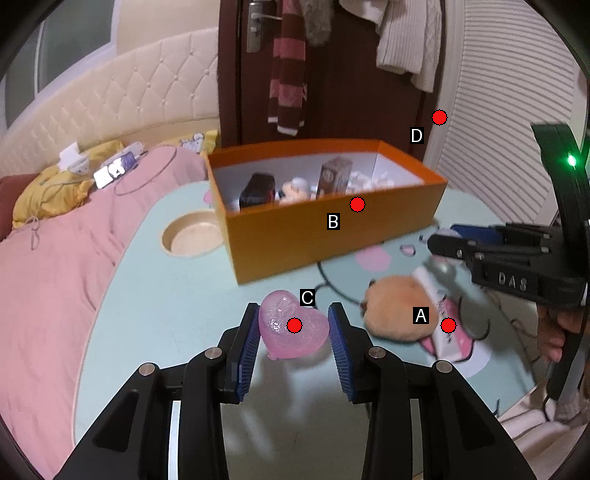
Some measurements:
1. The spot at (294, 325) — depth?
Roughly 11.0 cm from the viewpoint.
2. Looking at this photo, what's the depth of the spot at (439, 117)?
63.8 cm or so.
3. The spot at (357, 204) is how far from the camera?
The depth is 16.9 cm.
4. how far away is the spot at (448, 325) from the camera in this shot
Close to 13.5 cm.
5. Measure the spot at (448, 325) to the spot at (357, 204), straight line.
Around 11.9 cm, point to point.
